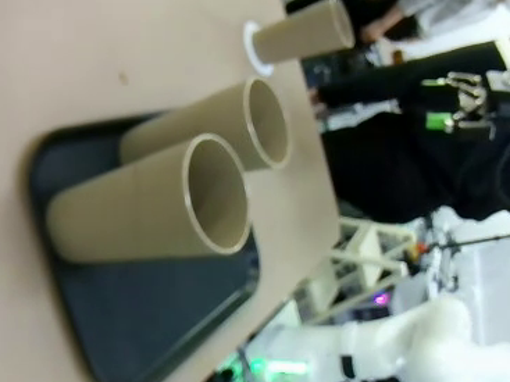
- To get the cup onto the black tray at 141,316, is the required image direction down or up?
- down
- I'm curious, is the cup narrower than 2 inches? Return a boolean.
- false
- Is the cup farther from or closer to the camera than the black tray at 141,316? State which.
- closer
